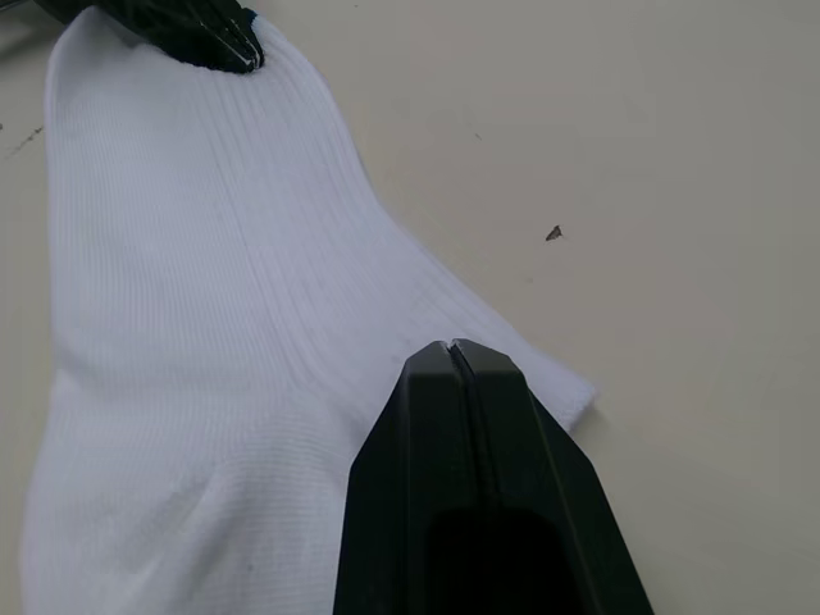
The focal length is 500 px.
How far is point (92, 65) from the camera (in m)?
0.17
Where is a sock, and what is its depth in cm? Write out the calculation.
Location: (244, 304)
Opposite edges: (52, 311), (518, 335)
Apparent span = √((518 - 52)² + (335 - 311)²) = 467 px
Real span ≈ 10.8 cm
Distance from the camera = focal length · real span / apparent span = 500 · 10.8 / 467 = 11.6 cm
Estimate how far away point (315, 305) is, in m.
0.11
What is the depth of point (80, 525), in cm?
8.8
